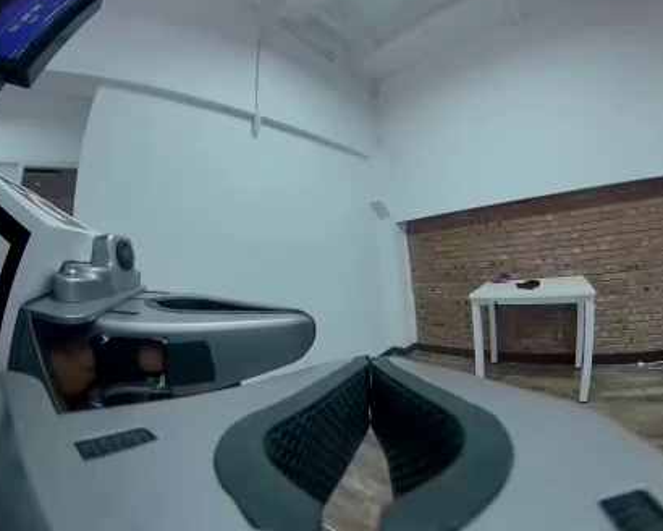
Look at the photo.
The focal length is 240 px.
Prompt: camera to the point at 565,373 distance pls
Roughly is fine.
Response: About 136 centimeters.

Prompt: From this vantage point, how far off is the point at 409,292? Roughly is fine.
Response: About 255 centimeters.

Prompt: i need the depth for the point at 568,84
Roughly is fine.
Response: About 106 centimeters.

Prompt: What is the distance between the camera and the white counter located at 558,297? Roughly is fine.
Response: About 108 centimeters.

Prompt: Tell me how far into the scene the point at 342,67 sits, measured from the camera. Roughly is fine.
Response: About 202 centimeters.

